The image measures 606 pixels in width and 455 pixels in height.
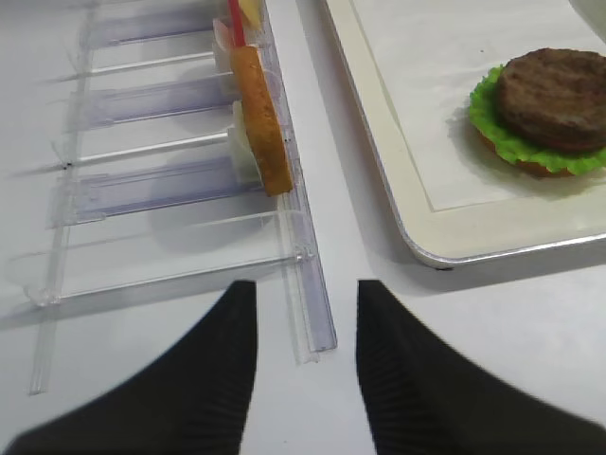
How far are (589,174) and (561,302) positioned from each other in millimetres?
108

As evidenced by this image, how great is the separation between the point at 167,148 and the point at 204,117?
1.88 inches

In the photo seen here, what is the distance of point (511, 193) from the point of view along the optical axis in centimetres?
35.4

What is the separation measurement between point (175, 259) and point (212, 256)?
0.091 feet

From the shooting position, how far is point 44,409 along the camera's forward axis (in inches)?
11.64

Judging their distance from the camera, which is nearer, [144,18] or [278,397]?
[278,397]

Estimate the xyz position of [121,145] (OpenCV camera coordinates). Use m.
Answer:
(-0.162, -0.054, 0.413)

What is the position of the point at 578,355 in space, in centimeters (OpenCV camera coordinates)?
(17.2, 9.4, 29.4)

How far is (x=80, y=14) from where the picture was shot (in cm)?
52.1

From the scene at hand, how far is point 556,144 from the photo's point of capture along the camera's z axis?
13.38 inches

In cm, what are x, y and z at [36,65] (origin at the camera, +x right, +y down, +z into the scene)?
(-27.3, -14.3, 47.8)

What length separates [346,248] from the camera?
0.34 meters

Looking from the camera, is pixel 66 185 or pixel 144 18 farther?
pixel 144 18

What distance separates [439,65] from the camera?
440mm

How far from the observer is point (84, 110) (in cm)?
44.0

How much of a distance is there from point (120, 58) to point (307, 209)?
270 millimetres

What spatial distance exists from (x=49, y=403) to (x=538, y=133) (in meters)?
0.38

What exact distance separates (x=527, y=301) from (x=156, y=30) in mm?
435

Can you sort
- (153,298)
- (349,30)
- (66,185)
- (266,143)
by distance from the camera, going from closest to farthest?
1. (266,143)
2. (153,298)
3. (66,185)
4. (349,30)

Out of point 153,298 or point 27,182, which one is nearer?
point 153,298

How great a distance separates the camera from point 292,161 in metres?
0.38

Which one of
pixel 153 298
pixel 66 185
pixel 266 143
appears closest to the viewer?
pixel 266 143

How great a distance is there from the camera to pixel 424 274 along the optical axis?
33.0cm
